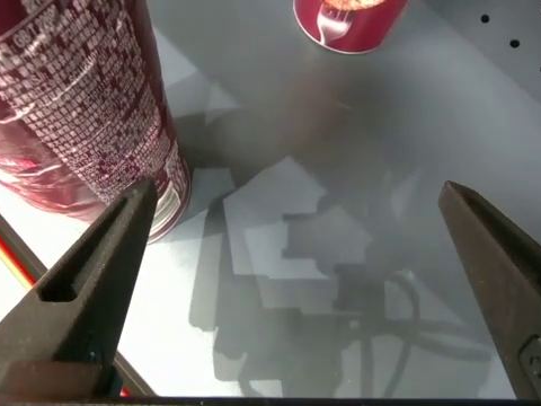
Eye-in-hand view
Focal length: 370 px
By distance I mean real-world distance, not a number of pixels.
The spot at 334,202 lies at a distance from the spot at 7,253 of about 0.172 metres.
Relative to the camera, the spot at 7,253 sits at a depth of 0.185 metres.
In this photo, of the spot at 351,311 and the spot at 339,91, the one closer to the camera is the spot at 351,311.
